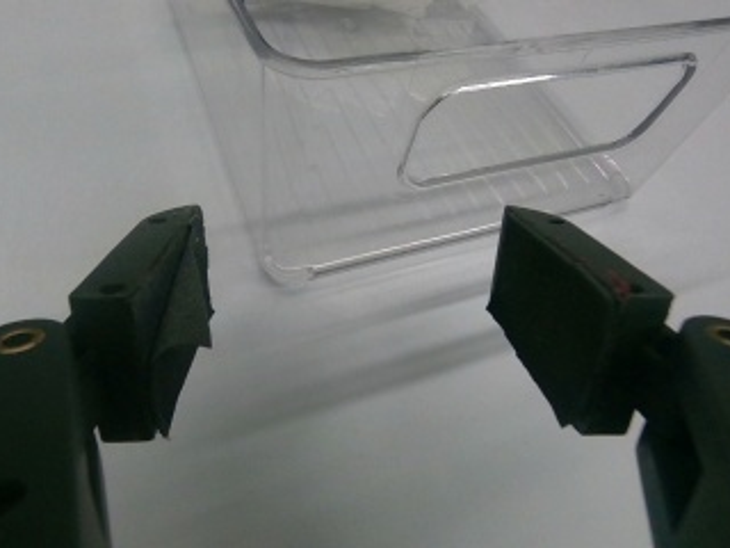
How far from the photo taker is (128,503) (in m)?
0.12

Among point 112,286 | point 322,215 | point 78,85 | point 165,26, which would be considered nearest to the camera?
point 112,286

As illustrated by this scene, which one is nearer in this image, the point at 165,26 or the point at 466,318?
the point at 466,318

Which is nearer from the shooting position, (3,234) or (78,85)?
(3,234)

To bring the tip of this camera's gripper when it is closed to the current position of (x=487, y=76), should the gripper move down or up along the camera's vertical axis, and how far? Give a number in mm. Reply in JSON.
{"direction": "up", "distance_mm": 39}

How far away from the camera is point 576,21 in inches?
10.99

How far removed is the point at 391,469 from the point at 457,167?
0.12 meters

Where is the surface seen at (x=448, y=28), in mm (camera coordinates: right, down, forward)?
(42, -124, 252)

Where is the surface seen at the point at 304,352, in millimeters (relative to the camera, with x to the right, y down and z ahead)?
(-18, 23, 146)

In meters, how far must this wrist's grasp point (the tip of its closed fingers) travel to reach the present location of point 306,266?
0.05

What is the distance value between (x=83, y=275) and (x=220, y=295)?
42mm

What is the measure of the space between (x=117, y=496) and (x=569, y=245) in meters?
0.12

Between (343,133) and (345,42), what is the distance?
14.5cm

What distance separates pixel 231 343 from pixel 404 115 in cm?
8.0

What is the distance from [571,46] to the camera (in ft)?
0.37

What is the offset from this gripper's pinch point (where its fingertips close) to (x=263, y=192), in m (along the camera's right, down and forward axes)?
(-0.021, -0.015, 0.011)

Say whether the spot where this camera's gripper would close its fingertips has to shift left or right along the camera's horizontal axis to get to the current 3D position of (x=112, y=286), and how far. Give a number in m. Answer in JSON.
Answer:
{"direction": "left", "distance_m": 0.035}

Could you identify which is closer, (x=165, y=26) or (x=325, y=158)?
(x=325, y=158)

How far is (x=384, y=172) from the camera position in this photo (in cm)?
12.5

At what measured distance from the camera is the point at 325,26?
0.768ft

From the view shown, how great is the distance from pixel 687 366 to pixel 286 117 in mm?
80

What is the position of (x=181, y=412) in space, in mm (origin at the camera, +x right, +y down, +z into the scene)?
(-50, 37, 130)

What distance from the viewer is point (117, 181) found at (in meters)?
0.17

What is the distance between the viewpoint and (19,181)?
15.9 centimetres

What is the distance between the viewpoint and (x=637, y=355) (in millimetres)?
82

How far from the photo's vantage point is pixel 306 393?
0.459ft

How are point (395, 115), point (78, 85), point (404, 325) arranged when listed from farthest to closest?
point (78, 85) → point (404, 325) → point (395, 115)
